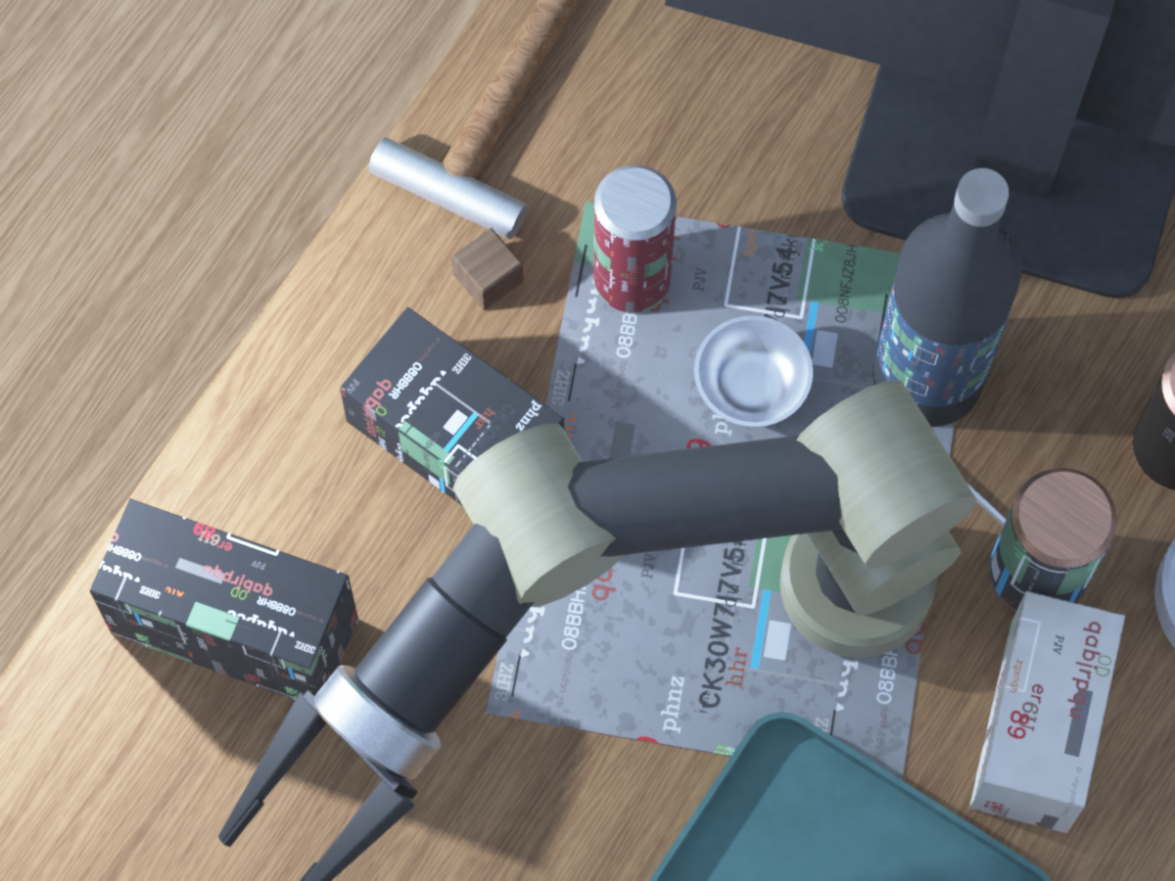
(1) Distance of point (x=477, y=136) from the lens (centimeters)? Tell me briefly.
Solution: 214 centimetres.
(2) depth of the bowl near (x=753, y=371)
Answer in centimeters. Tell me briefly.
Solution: Close to 210 centimetres.
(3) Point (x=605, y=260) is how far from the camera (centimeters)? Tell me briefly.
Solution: Close to 205 centimetres.
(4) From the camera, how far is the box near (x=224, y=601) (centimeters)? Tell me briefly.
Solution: Depth: 195 centimetres.
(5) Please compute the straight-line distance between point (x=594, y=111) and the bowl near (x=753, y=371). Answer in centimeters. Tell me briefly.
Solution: Roughly 22 centimetres.
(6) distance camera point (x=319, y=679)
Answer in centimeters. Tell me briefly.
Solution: 198 centimetres, roughly.
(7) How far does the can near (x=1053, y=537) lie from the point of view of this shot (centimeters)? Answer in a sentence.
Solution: It's roughly 194 centimetres from the lens.
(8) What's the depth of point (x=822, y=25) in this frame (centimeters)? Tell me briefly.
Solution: About 206 centimetres from the camera.
